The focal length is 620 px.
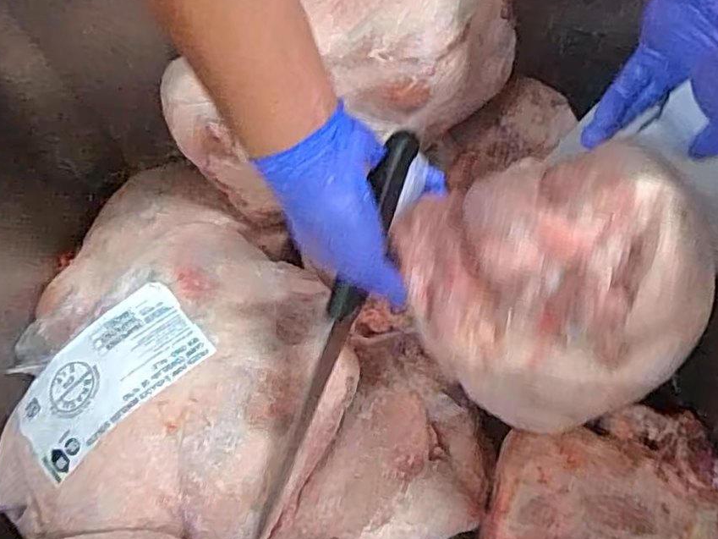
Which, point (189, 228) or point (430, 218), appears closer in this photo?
point (430, 218)

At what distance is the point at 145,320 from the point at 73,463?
4.73 inches

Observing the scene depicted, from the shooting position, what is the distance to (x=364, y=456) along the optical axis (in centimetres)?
52.6

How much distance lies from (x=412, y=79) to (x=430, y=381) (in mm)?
255

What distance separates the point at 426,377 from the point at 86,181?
444mm

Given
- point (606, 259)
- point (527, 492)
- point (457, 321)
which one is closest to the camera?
point (606, 259)

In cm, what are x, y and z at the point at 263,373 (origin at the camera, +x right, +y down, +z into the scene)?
(-7.5, 8.2, 49.3)

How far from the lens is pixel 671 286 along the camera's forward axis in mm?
357

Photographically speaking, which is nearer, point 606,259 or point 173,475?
point 606,259

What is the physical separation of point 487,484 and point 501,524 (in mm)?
46

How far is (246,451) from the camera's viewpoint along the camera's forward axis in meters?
0.471

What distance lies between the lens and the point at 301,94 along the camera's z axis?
1.132 feet

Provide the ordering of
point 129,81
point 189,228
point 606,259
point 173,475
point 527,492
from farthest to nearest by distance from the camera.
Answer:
point 129,81 > point 189,228 > point 527,492 > point 173,475 > point 606,259

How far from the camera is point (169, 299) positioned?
0.517m

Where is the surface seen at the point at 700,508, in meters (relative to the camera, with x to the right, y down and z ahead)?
(0.284, 0.199, 0.510)

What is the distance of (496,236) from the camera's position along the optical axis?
1.269 feet

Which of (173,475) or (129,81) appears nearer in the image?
(173,475)

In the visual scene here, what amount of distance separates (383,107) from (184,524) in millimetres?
358

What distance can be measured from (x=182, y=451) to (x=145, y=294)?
135 mm

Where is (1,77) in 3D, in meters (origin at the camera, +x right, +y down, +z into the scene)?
(-0.330, -0.177, 0.583)

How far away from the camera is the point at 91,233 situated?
698 mm

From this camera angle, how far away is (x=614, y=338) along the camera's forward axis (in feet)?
1.254

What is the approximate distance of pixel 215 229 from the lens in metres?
0.587
